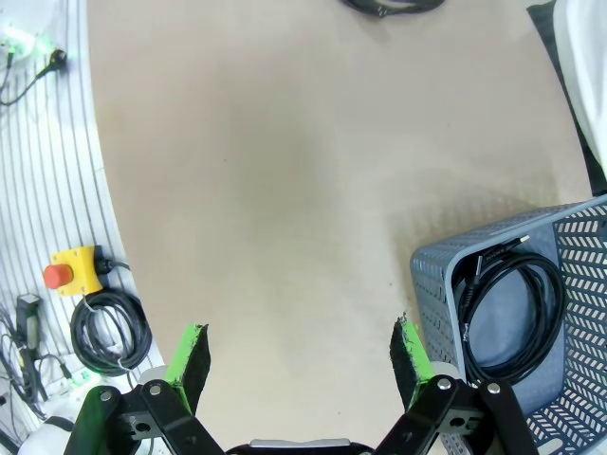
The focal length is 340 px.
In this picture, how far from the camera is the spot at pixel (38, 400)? ~50.1 centimetres
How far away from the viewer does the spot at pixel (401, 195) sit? ~35.3 centimetres
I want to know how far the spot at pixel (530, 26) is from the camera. ~33.6 centimetres
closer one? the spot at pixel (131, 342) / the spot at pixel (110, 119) the spot at pixel (110, 119)
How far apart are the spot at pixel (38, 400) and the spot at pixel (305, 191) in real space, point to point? ~69.9 centimetres
